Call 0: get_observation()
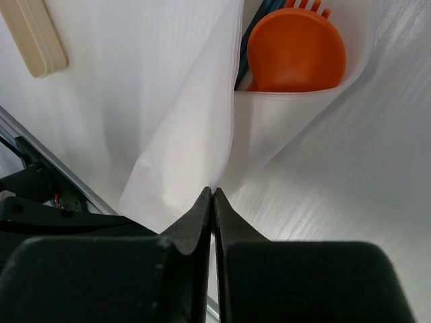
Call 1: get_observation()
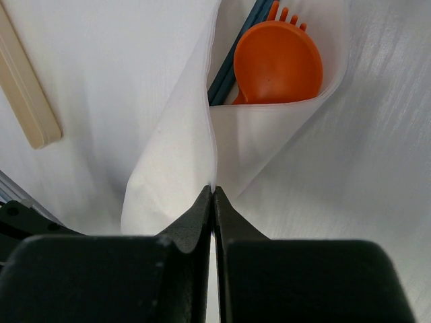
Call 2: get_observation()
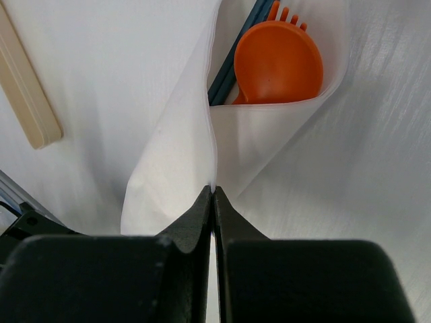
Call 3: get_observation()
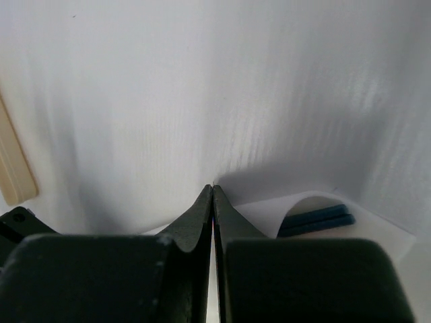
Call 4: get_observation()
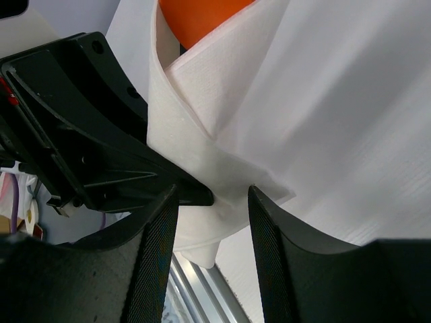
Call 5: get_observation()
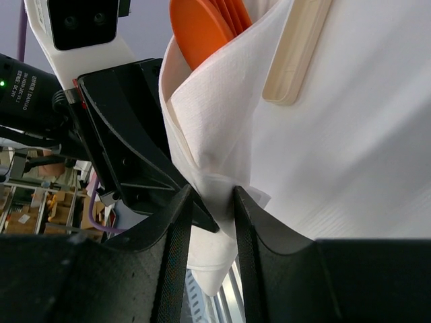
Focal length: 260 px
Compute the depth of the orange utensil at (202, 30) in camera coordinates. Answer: 9.6 cm
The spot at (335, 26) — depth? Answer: 30.6 cm
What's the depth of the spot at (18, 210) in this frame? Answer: 352.4 cm
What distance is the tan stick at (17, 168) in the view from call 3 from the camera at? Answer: 29.2 cm
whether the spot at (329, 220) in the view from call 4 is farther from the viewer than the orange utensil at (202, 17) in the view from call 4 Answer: yes
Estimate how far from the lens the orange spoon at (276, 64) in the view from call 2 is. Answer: 10.8 cm
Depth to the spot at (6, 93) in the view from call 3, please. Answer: 28.8 cm
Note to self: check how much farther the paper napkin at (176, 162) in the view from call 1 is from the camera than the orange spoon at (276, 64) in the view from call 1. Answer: 5.2 cm
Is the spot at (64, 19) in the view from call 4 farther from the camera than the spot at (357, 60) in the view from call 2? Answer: yes
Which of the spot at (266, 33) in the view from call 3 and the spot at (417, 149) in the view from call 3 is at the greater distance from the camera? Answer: the spot at (266, 33) in the view from call 3
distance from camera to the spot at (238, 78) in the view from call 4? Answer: 9.6 cm
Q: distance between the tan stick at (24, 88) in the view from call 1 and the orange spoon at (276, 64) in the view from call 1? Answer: 27.7 cm
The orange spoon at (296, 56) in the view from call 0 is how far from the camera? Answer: 11.2 cm
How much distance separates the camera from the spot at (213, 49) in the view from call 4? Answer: 8.9 cm
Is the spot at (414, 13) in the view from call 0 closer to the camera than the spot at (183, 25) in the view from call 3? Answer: yes
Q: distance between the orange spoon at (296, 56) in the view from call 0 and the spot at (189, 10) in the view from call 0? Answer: 7.3 cm
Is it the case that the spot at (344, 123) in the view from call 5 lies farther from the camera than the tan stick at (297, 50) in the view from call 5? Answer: no
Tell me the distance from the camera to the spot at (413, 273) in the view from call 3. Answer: 10.4 cm
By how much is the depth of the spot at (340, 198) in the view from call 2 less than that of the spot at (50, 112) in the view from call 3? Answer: 10.6 cm
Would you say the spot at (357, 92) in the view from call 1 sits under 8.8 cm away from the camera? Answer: no
